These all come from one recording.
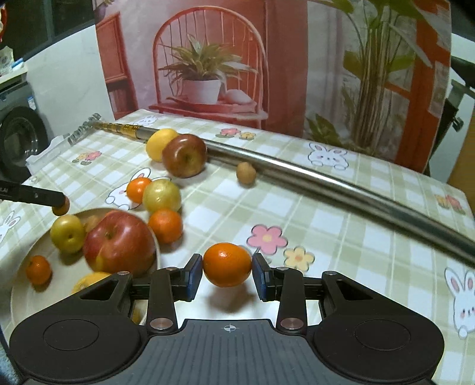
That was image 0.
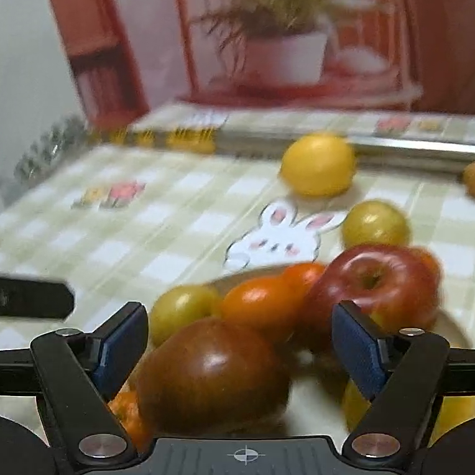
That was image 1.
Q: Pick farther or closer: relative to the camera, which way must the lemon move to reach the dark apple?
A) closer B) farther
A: A)
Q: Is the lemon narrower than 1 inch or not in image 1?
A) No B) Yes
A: A)
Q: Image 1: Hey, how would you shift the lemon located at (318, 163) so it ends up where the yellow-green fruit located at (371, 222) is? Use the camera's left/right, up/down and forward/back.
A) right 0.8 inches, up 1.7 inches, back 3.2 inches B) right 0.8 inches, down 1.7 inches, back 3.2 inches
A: B)
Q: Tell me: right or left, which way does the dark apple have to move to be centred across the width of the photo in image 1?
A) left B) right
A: A)
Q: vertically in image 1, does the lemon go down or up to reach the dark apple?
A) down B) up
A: A)
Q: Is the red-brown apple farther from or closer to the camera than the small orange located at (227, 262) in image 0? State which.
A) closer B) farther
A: B)
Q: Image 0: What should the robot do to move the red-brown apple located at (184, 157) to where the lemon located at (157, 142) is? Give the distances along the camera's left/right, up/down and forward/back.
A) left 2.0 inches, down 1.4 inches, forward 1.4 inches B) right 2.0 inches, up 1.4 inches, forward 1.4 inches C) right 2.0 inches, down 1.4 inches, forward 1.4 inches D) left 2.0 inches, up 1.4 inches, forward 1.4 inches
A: D)
